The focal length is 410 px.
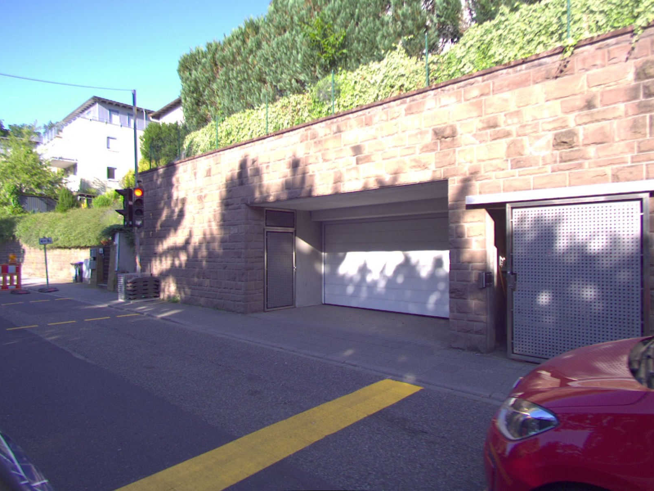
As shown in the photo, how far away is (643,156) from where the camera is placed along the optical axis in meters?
4.46

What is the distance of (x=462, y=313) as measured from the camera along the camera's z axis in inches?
328

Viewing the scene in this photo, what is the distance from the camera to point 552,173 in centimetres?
514

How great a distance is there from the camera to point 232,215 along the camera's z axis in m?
9.64

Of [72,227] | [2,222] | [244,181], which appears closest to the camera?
[244,181]

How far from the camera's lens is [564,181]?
5019mm

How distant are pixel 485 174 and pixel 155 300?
32.1ft

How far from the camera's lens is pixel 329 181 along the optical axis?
7.58 metres

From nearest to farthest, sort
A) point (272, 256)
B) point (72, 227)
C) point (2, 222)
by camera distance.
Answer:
point (272, 256), point (72, 227), point (2, 222)

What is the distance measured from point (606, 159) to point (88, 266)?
16.9 metres

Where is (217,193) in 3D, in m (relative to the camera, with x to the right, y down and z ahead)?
(-2.70, -1.26, 10.09)

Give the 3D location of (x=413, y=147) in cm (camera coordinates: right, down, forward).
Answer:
(138, -150, 645)

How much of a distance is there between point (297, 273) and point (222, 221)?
2273mm

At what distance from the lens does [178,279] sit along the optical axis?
11294 mm

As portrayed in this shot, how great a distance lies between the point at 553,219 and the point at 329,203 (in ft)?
16.8

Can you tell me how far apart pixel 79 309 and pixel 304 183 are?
23.4 feet

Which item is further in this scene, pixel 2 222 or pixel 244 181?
pixel 2 222

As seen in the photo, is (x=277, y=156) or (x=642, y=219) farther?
(x=277, y=156)

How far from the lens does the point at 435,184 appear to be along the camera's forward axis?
677 centimetres

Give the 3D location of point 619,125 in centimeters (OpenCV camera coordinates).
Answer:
(335, -133, 464)

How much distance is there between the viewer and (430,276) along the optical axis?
885 cm

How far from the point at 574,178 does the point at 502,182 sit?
2.76 feet

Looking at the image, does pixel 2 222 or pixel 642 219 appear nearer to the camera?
pixel 642 219
